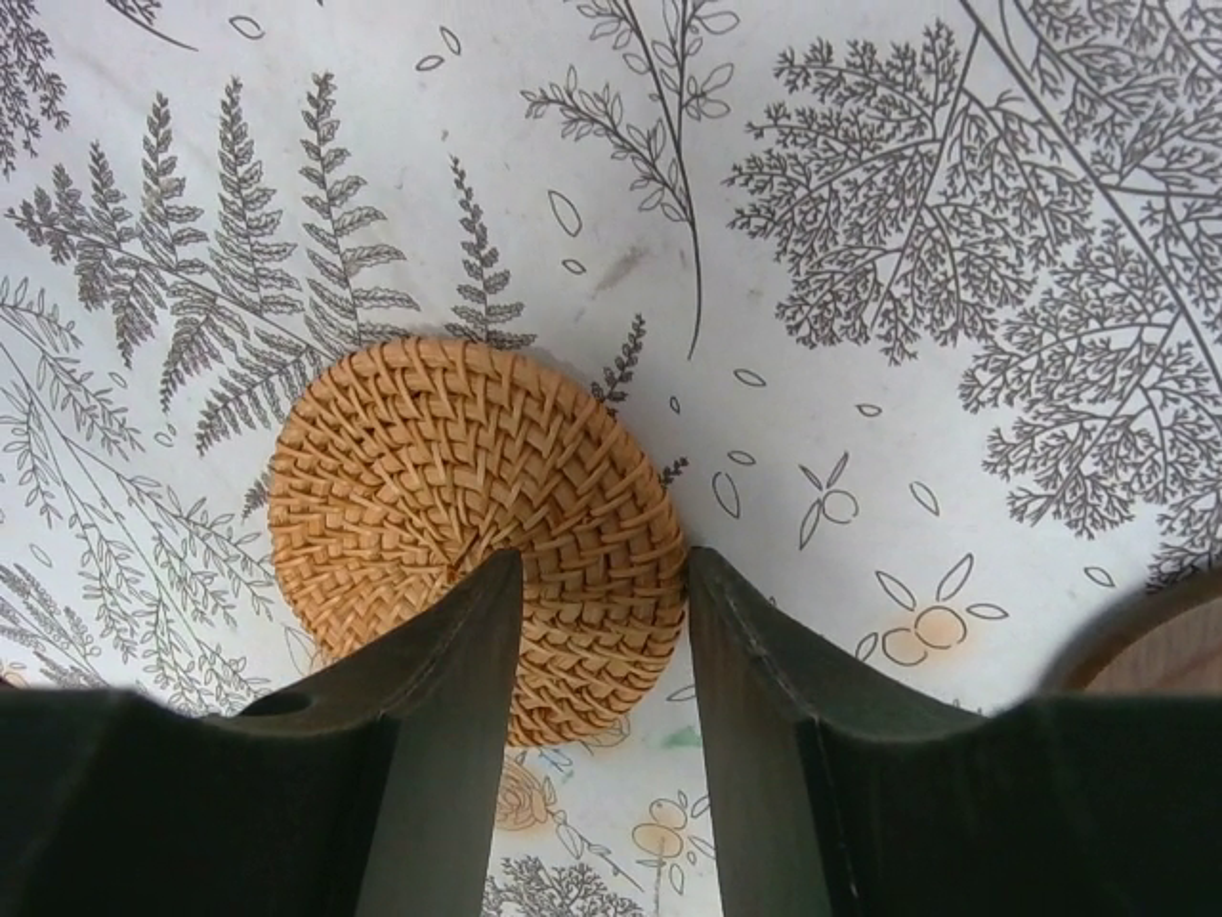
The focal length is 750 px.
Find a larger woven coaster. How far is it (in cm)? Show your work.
Position in the image: (430, 453)
Endpoints: (279, 437), (681, 627)
Size in the image = sqrt((681 - 279)^2 + (627 - 437)^2) = 445 px
Real size: about 9.5 cm
Distance = focal length * real size / size in the image = 750 * 9.5 / 445 = 16.0 cm
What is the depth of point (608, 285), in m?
0.14
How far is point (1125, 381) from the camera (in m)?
0.12
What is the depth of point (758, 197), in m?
0.12
